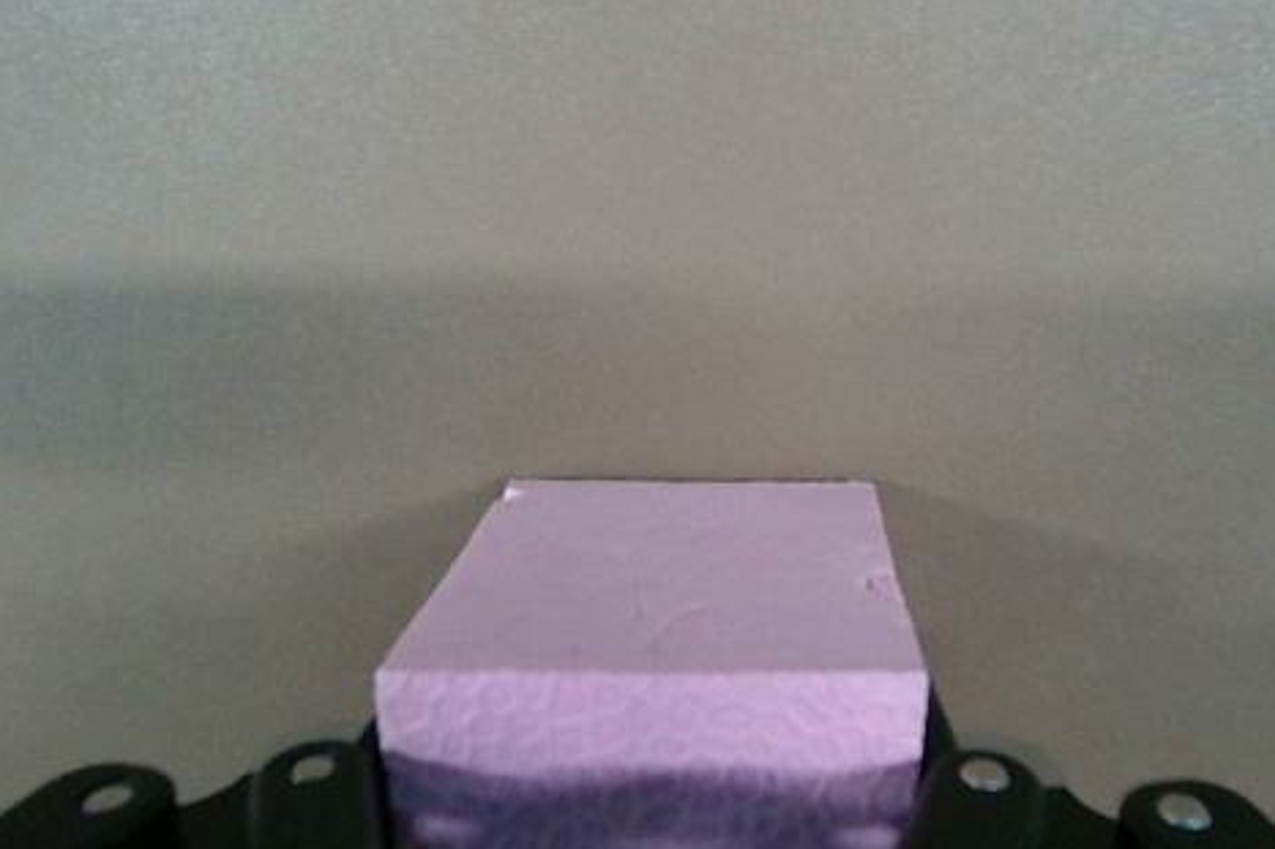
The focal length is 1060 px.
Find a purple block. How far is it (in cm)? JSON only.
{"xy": [653, 705], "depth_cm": 11.0}
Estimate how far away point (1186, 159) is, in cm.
16.5
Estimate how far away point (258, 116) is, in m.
0.169
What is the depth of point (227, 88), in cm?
16.8
